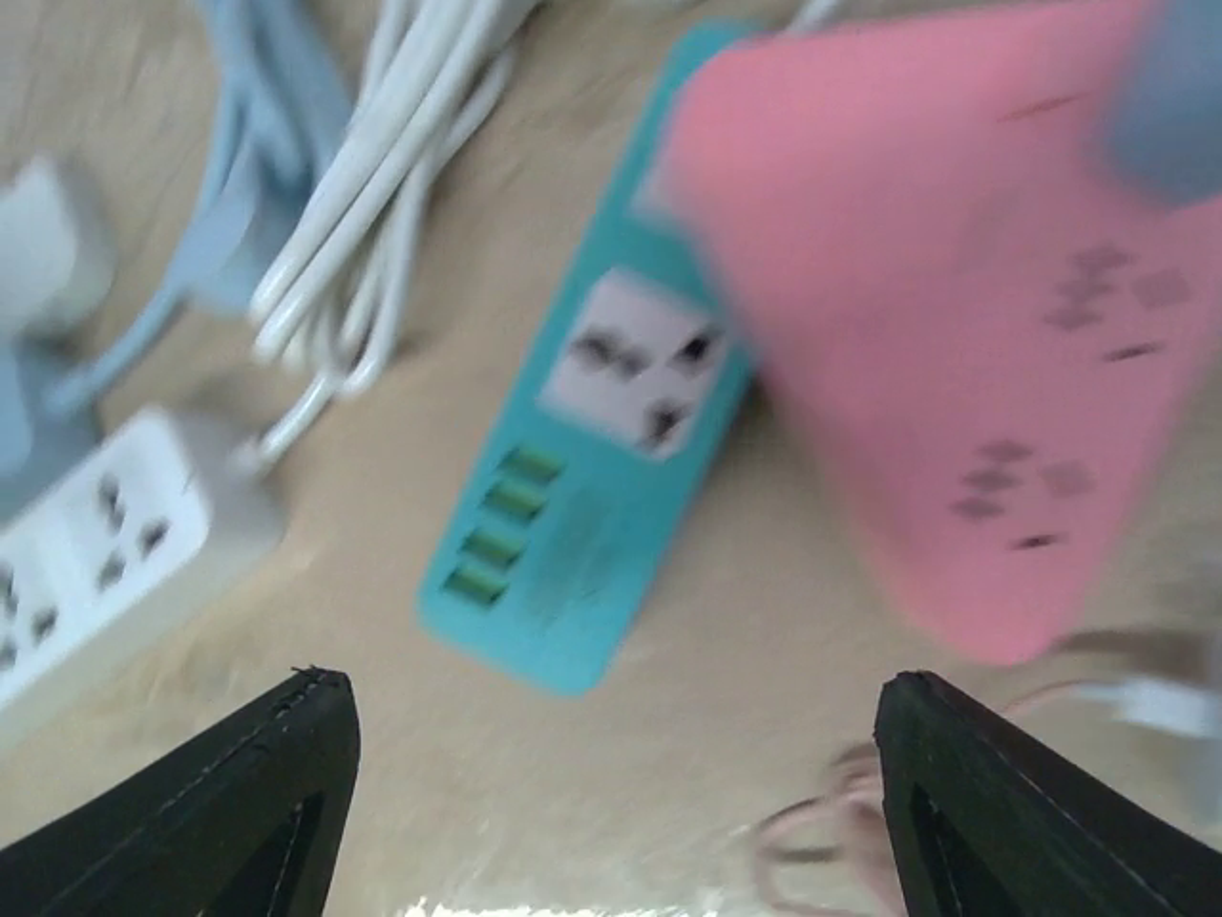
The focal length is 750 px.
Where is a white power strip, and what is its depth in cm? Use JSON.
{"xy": [159, 520], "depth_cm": 21.9}
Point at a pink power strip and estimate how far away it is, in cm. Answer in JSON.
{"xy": [982, 325], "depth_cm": 14.4}
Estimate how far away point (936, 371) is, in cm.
14.4
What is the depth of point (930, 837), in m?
0.08
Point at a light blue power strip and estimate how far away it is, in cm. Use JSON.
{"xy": [617, 415], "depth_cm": 17.3}
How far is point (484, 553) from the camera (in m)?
0.17
